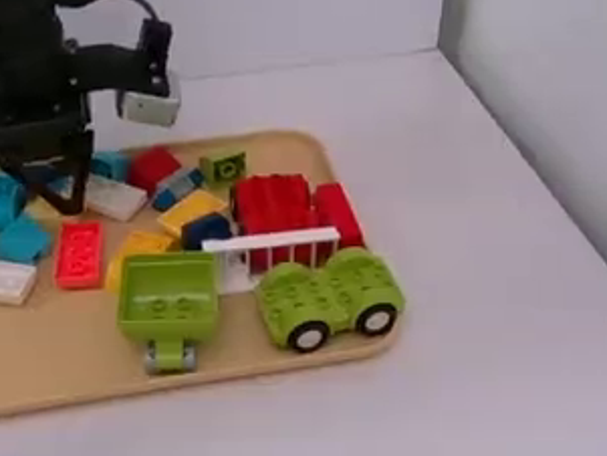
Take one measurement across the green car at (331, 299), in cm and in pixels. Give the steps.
True size ≈ 9.3 cm
Endpoints: (263, 316), (396, 283)
Size in pixels = √((396 - 263)² + (316 - 283)²) = 137 px
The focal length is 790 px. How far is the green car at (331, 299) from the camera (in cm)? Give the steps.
Distance = focal length × true size / size in pixels = 790 × 9.3 / 137 = 53.6 cm
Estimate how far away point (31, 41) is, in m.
0.494
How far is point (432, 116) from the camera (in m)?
0.752
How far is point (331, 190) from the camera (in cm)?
61.0
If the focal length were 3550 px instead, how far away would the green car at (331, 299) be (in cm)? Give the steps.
Distance = focal length × true size / size in pixels = 3550 × 9.3 / 137 = 241.0 cm
